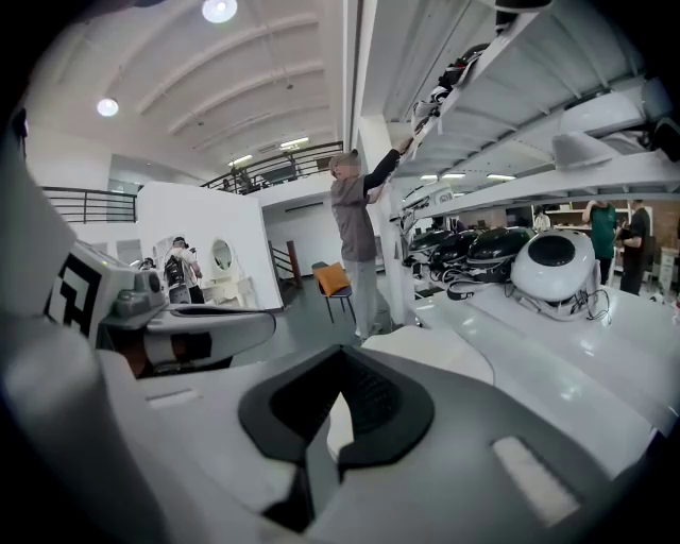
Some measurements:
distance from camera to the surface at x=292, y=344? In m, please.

About 1.69 m.

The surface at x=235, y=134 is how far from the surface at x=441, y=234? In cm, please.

About 691 cm.

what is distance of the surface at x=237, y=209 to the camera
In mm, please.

About 2355 mm.

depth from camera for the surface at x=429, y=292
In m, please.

About 1.62 m.

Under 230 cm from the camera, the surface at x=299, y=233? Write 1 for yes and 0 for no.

0

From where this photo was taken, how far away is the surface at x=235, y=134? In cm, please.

About 398 cm.

